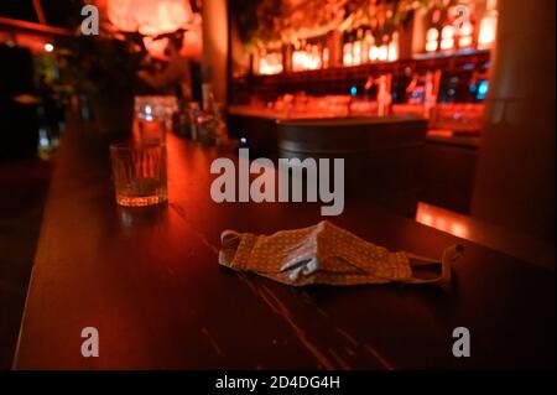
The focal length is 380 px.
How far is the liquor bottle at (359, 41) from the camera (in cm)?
322.7
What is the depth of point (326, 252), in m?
0.459
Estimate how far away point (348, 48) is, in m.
3.314
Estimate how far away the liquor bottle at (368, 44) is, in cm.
314.8
